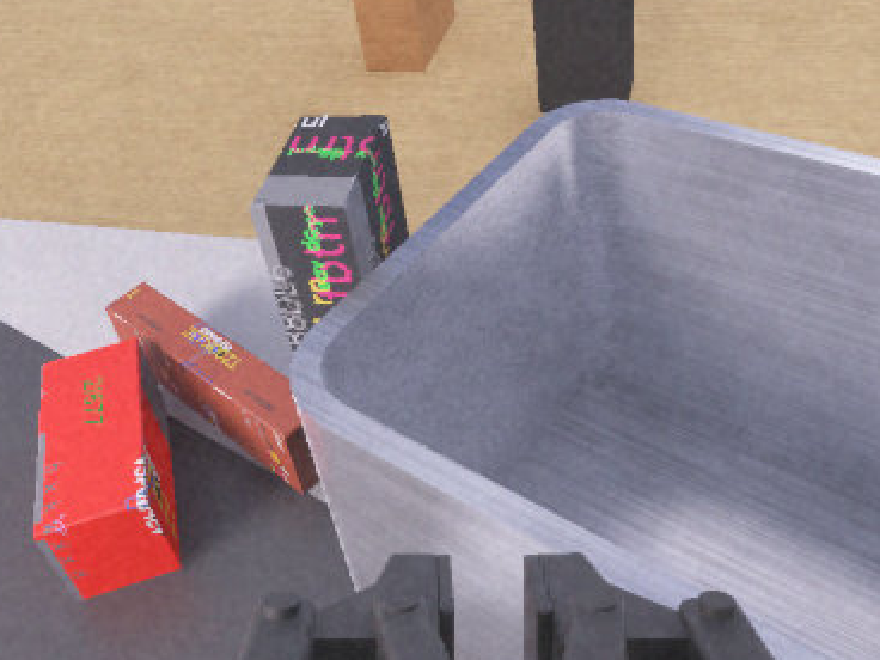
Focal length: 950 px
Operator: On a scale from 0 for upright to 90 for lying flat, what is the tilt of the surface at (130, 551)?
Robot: about 0°
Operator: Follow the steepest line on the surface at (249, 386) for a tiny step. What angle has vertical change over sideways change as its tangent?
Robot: about 0°
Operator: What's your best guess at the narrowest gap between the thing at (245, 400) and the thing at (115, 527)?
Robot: about 5 mm
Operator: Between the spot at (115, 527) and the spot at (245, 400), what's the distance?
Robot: about 66 mm
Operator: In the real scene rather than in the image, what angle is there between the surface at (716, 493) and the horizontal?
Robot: about 0°
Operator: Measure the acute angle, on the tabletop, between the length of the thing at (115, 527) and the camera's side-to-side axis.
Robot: about 73°
